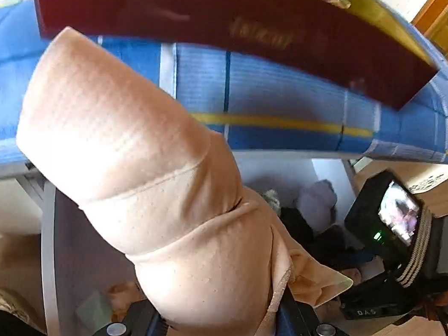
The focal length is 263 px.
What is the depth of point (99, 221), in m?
0.07
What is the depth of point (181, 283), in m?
0.08
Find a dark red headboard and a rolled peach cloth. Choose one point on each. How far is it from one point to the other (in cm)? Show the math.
Dark red headboard: pixel (221, 24), depth ~ 11.1 cm
Rolled peach cloth: pixel (153, 185), depth ~ 6.7 cm
Offset in the image plane ~ 9.0 cm
Depth offset = 11.1 - 6.7 = 4.4 cm
Total distance = sqrt(offset in the image plane**2 + depth offset**2) = sqrt(9.0**2 + 4.4**2) = 10.0 cm
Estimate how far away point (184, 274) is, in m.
0.08
